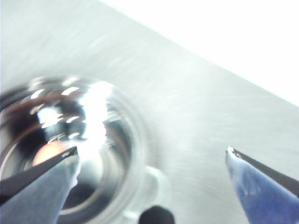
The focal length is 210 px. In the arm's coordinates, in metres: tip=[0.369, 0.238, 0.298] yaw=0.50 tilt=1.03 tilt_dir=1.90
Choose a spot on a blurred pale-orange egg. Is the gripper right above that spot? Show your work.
Blurred pale-orange egg: pixel (49, 153)
Spot straight below the gripper: (117, 204)
Error right in the picture ~ -0.101 m
Error up in the picture ~ 0.074 m
Picture right, in the arm's axes = (cos(yaw), sin(yaw)) = (cos(0.50), sin(0.50)) = (0.878, 0.479)
Picture up, in the arm's axes = (-sin(yaw), cos(yaw)) = (-0.479, 0.878)
Move = error right * picture right + error up * picture up = -0.101 * (0.878, 0.479) + 0.074 * (-0.479, 0.878) = (-0.124, 0.017) m
Target = tip + move = (0.369, 0.238) + (-0.124, 0.017) = (0.245, 0.255) m
Length of the move = sqrt((-0.124)**2 + 0.017**2) = 0.125 m
Lined up (within 0.02 m)? 0.125 >= 0.02, so no
